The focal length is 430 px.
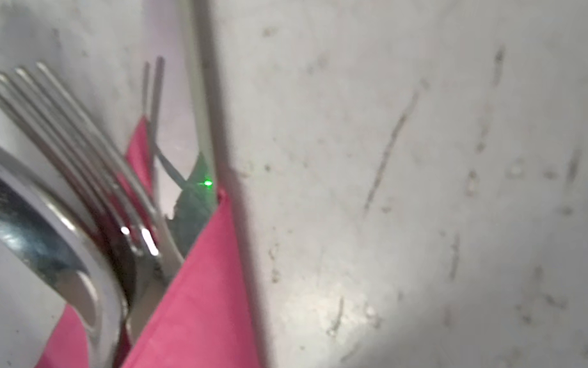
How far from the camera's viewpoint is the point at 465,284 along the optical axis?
2.80 inches

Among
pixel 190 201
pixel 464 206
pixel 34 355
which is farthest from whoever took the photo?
pixel 34 355

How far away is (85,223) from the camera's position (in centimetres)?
9.7

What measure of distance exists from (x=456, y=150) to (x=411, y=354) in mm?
37

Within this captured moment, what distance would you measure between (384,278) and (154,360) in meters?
0.056

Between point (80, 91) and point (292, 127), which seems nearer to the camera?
point (292, 127)

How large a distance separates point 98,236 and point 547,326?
9.2cm

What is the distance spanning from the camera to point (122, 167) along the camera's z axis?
96mm

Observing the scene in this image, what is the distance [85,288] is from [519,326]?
0.094 m

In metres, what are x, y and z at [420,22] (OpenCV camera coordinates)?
(0.018, -0.022, 0.065)

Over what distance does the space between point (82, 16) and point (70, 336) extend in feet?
0.287

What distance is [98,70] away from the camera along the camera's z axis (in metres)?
0.098

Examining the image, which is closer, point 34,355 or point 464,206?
point 464,206

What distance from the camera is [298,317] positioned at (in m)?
0.089

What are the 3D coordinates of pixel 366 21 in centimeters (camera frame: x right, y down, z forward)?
(1.1, -2.3, 6.9)

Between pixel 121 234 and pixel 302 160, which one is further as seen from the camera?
pixel 121 234

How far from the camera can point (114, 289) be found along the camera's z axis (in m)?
0.101

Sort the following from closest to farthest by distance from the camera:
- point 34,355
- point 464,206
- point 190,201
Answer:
1. point 464,206
2. point 190,201
3. point 34,355

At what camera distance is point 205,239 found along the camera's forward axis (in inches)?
3.39

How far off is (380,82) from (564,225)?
0.110 feet

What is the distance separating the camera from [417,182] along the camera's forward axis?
71 mm

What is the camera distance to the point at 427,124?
0.068 metres

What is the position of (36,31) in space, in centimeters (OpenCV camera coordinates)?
(-6.1, -3.3, 10.5)
